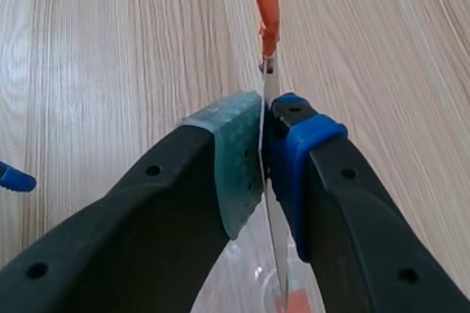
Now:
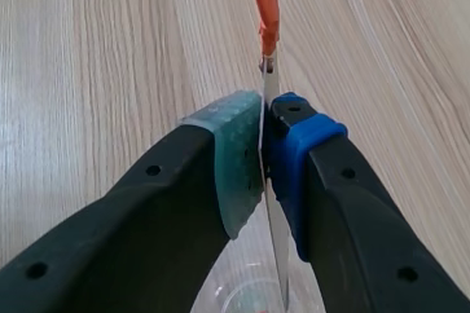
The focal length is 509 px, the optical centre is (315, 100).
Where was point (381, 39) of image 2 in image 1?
[422, 25]
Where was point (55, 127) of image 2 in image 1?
[113, 110]
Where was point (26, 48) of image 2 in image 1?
[86, 34]
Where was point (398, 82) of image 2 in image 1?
[438, 69]
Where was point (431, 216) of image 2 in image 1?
[465, 205]
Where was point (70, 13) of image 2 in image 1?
[125, 0]
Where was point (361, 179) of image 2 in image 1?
on the gripper
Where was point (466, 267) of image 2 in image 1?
out of view
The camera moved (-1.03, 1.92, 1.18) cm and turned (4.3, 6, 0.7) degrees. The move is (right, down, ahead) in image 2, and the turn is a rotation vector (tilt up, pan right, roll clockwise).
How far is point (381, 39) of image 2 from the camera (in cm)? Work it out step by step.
In image 1: (422, 25)
Lens distortion: small
With the camera's turn undone = (422, 25) rotated by (-4.3, -6, -0.7) degrees = (366, 64)
Parallax in y = 64 − 39 = 25 px
Pixels from centre = 64 − 100 = -36 px
Depth = (focal length × move down − pixels from centre × move ahead) / parallax = (509 × 1.92 − (-36) × 1.18) / 25 = (977.28 − (-42.48)) / 25 = 1019.76 / 25 = 40.8 cm
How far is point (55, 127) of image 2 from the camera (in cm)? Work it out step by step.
In image 1: (113, 110)
Lens distortion: small
With the camera's turn undone = (113, 110) rotated by (-4.3, -6, -0.7) degrees = (48, 153)
Parallax in y = 153 − 127 = 26 px
Pixels from centre = 153 − 100 = 53 px
Depth = (focal length × move down − pixels from centre × move ahead) / parallax = (509 × 1.92 − 53 × 1.18) / 26 = (977.28 − 62.54) / 26 = 914.74 / 26 = 35.2 cm
